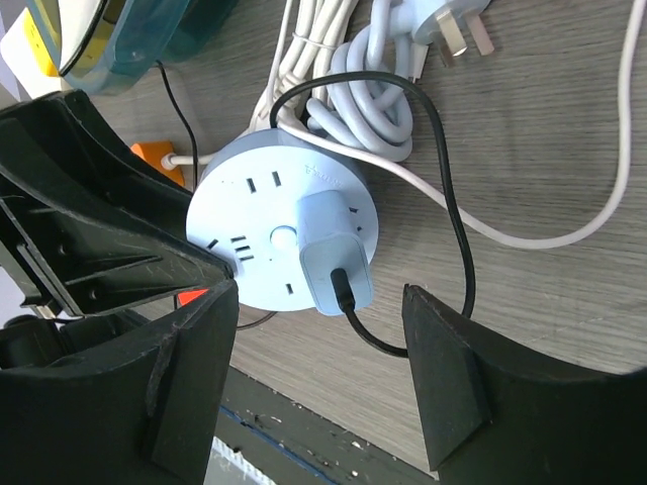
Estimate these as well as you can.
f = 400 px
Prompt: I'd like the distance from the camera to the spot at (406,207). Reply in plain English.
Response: That's 0.230 meters.

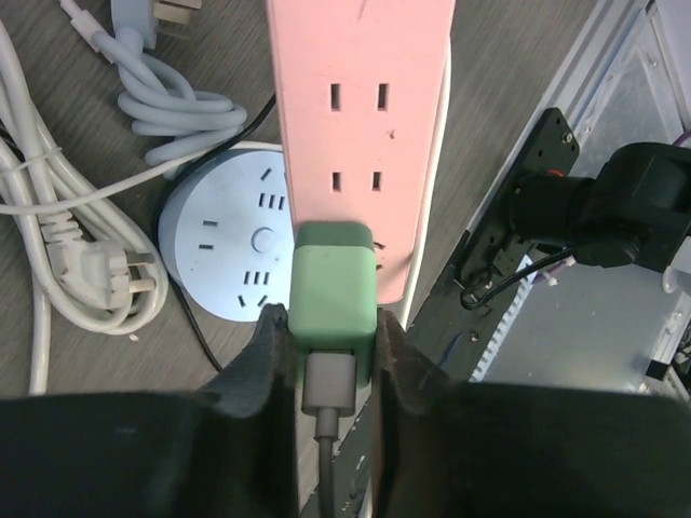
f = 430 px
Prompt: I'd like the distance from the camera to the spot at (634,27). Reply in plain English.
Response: That's 0.466 meters.

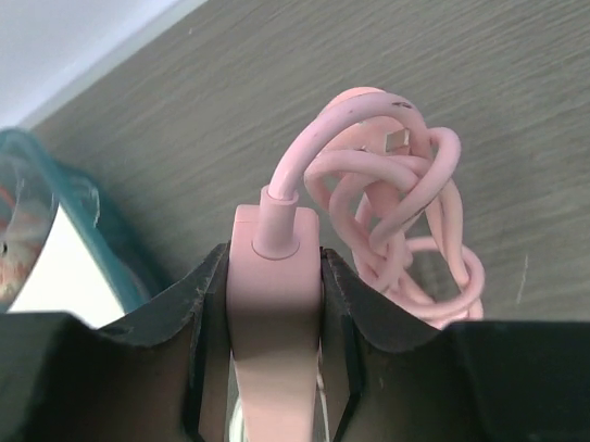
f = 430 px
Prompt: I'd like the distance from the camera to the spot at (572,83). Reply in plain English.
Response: That's 0.246 meters.

